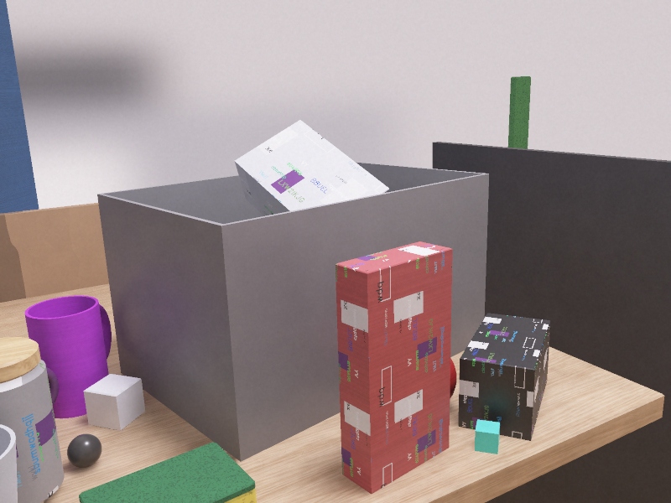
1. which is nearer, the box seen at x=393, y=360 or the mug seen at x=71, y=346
The box.
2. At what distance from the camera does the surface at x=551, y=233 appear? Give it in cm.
Around 117.1 cm.
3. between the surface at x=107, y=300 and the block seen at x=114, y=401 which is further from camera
The surface at x=107, y=300.
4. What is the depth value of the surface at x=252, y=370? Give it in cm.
Around 54.5 cm.
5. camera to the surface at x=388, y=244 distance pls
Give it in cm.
Around 64.0 cm.
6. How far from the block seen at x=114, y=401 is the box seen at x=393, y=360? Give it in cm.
Around 29.5 cm.
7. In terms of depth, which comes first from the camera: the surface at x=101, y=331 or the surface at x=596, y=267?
The surface at x=101, y=331.
